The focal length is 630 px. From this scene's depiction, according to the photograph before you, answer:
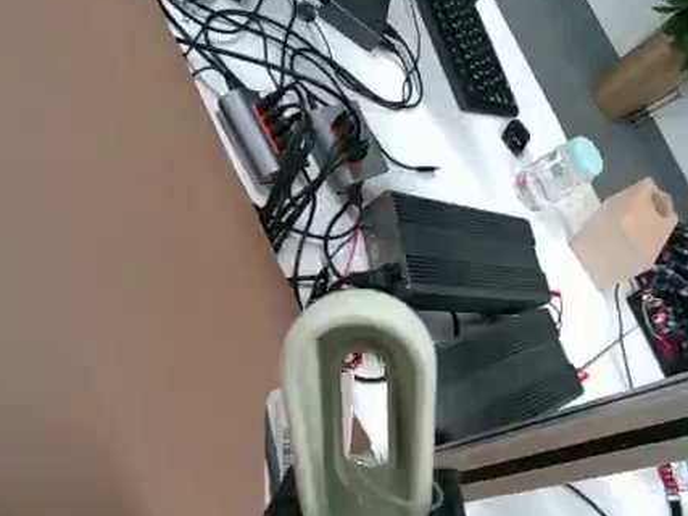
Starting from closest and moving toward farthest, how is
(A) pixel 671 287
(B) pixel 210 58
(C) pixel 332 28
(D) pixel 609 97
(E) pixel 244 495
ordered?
(E) pixel 244 495 < (B) pixel 210 58 < (C) pixel 332 28 < (A) pixel 671 287 < (D) pixel 609 97

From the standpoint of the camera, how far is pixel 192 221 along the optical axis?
579mm

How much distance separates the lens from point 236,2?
743mm

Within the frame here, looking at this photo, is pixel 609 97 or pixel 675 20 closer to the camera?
pixel 675 20

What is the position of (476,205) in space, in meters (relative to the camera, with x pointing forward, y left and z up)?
(0.846, -0.181, 0.071)

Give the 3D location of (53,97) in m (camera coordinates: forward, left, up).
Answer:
(0.557, 0.240, 0.133)

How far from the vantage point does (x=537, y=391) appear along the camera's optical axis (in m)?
0.677

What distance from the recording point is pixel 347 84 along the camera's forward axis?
0.791 m

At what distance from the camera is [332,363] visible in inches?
5.45

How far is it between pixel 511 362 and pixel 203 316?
1.098 ft

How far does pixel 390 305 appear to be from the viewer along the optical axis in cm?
12.8

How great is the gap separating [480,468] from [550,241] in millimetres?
561

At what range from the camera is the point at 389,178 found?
0.767 m

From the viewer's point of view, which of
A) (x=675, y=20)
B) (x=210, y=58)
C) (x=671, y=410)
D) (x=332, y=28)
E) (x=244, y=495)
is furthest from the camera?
(x=675, y=20)

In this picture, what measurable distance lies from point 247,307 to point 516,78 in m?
0.711

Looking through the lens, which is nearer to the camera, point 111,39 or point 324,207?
point 111,39

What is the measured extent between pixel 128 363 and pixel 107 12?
1.125 ft

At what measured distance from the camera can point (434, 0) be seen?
96.5cm

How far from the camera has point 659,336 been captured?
0.961m

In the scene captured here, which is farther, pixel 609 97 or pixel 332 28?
pixel 609 97

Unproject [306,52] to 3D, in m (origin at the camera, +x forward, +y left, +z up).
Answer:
(0.775, 0.042, 0.246)

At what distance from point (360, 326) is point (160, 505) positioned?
0.396 meters

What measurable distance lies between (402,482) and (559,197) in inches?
32.53
